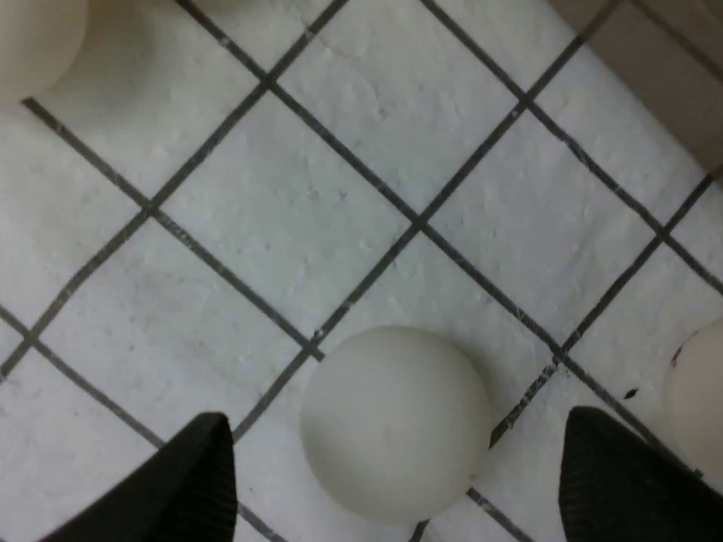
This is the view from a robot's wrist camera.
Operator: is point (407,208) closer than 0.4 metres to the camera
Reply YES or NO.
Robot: YES
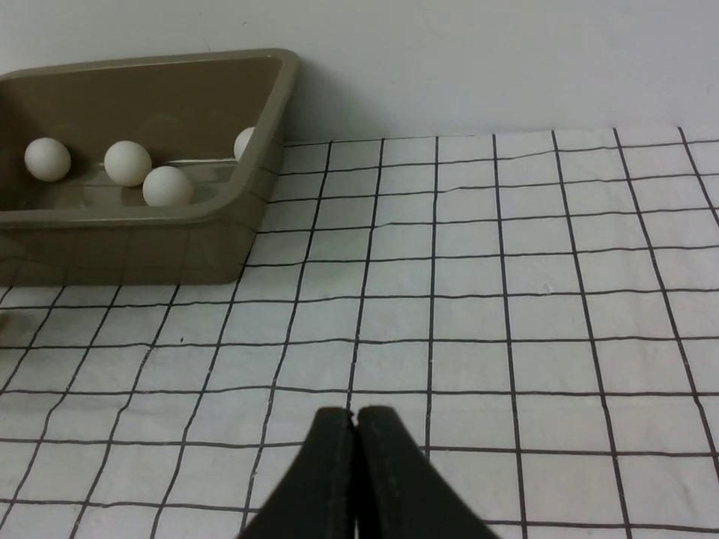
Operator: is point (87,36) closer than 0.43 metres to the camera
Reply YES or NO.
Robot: NO
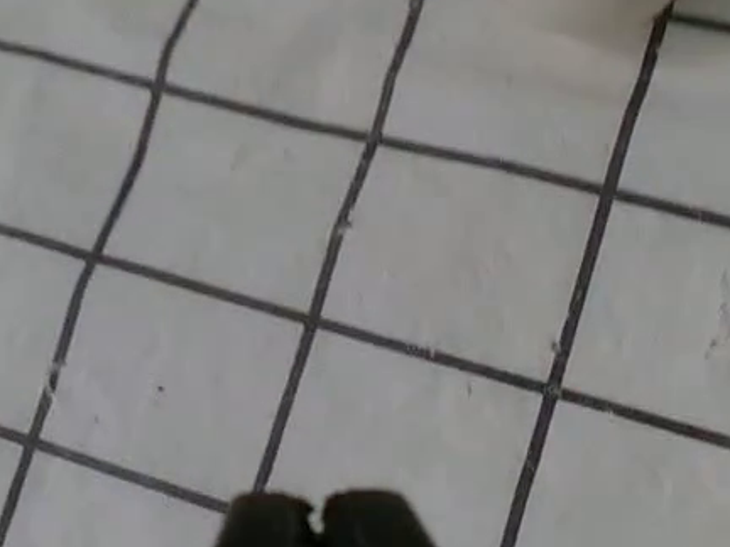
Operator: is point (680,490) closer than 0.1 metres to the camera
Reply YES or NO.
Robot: NO
